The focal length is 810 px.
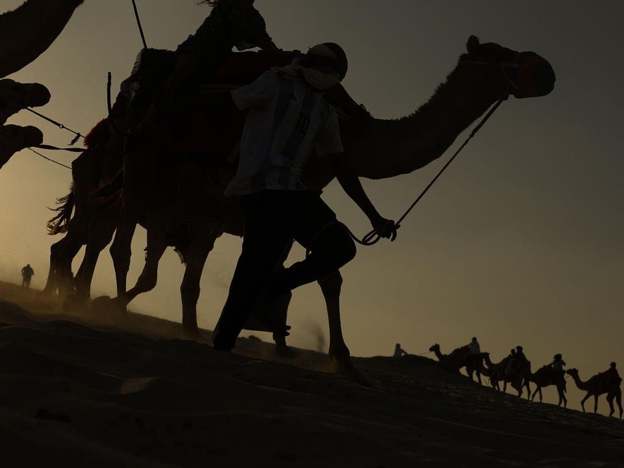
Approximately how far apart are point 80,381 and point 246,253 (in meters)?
2.21

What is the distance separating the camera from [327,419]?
8.14 ft

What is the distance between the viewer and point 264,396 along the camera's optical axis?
8.94 ft

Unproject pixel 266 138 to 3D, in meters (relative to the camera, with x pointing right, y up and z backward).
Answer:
(-0.26, 0.55, -4.57)

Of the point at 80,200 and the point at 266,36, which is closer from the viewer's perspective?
the point at 266,36

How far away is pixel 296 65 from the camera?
473 centimetres

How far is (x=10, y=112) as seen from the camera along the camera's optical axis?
9965 millimetres

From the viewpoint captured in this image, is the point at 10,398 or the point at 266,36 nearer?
the point at 10,398

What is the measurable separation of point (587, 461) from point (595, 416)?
4.69 m

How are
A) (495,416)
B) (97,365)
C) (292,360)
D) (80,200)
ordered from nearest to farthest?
(97,365)
(495,416)
(292,360)
(80,200)

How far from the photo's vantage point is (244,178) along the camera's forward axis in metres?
4.55

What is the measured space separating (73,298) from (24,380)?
19.7 feet

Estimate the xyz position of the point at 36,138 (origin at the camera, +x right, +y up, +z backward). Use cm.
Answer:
(-363, 126, -1030)

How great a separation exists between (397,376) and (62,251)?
597 centimetres

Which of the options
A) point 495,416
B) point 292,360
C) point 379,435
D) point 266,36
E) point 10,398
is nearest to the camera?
point 10,398

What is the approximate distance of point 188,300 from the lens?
7.84m

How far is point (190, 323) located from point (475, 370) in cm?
1908

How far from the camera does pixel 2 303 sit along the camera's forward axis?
19.7 ft

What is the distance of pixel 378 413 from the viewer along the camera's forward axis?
3.07m

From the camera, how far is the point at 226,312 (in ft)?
14.9

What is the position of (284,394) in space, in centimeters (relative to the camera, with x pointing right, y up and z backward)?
(-10, -58, -296)

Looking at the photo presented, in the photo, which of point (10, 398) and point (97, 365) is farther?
point (97, 365)

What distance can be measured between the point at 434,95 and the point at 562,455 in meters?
4.80
